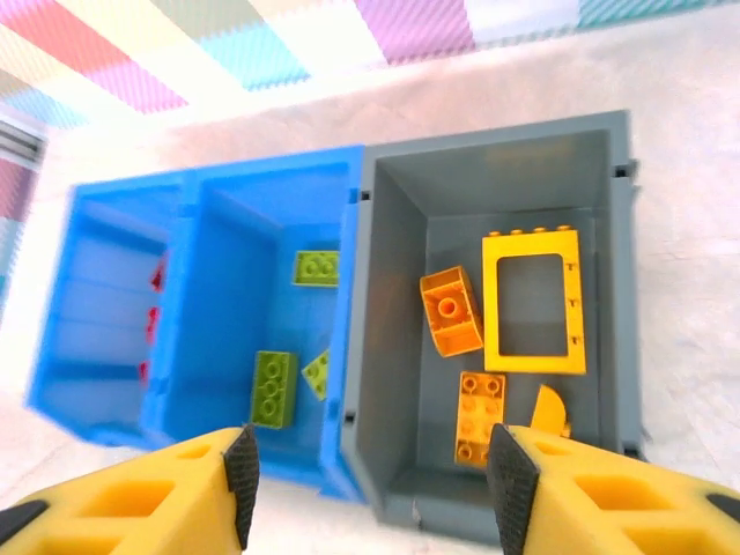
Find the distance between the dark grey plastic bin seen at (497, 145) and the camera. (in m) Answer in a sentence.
The camera's distance to the dark grey plastic bin seen at (497, 145) comes out to 0.26 metres.
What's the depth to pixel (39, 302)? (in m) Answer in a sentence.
Pixel (39, 302) is at a depth of 0.59 metres.
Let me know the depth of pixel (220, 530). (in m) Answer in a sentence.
Seen from the camera, pixel (220, 530) lies at a depth of 0.07 metres.
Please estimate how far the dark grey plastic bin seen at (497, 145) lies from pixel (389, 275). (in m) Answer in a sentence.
The Euclidean distance from the dark grey plastic bin seen at (497, 145) to pixel (389, 275) measures 0.11 metres.
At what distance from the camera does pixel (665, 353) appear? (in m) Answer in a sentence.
Along the camera's viewing axis, pixel (665, 353) is 0.30 metres out.
